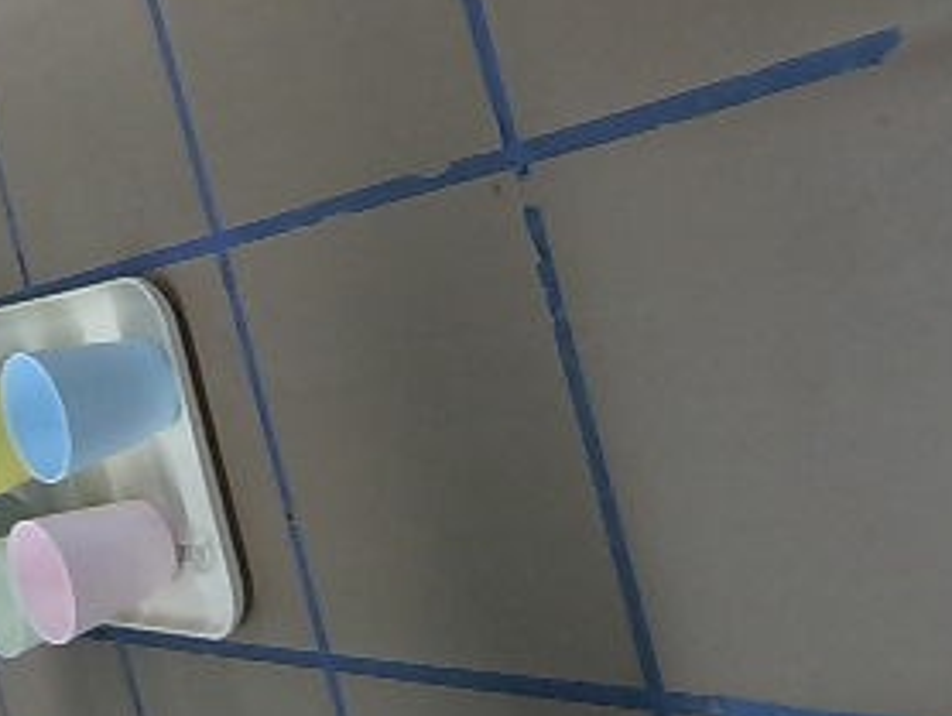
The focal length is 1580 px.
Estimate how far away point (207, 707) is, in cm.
100.0
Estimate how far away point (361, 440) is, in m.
0.81
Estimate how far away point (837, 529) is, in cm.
58.0
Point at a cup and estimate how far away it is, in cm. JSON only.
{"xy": [94, 402], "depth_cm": 90.9}
